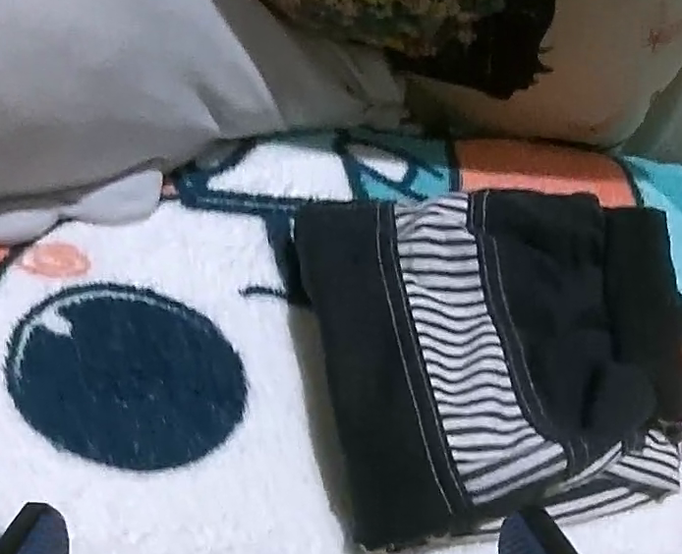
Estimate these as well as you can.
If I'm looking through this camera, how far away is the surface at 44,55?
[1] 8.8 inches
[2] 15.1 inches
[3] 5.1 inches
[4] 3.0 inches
1
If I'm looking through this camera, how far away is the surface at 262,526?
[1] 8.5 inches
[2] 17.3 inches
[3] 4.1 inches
1
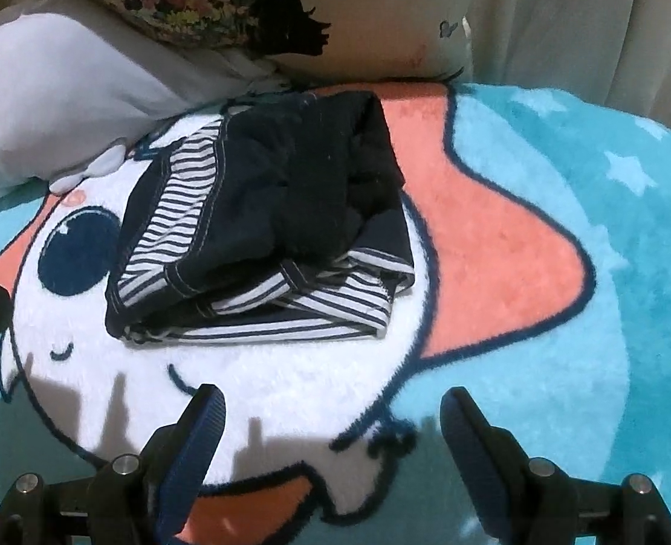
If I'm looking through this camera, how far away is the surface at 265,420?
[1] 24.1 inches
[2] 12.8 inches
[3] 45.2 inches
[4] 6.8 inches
4
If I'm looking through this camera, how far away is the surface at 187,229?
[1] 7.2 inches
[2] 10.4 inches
1
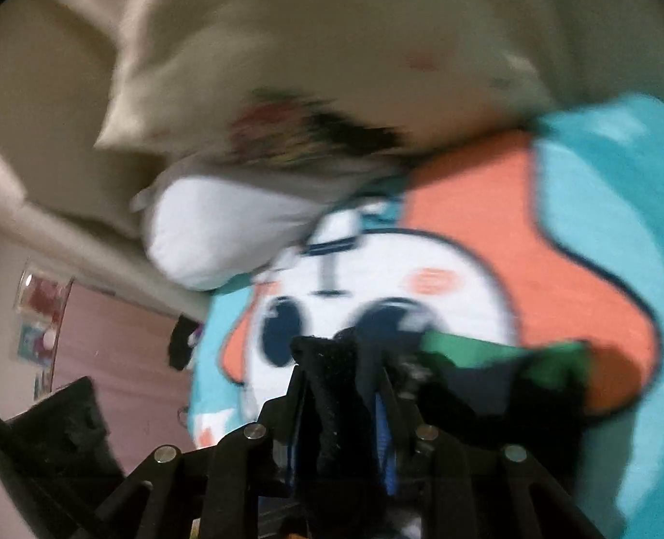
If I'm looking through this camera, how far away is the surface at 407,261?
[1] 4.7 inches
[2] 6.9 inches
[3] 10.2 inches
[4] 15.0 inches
3
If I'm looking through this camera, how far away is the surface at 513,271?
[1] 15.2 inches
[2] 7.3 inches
2
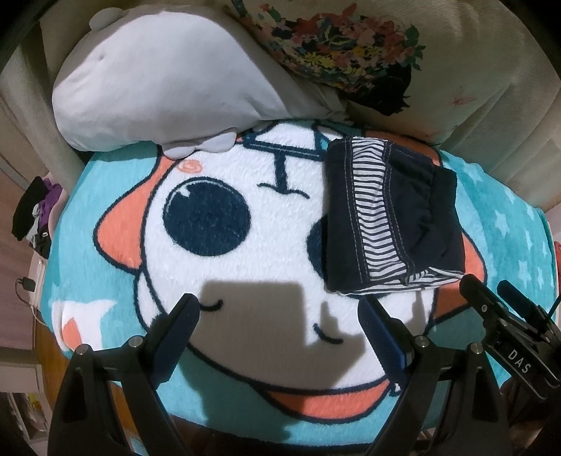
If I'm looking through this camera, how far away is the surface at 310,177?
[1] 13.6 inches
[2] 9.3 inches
2
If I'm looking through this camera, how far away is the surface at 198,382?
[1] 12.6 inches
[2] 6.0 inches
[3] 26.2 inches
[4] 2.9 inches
2
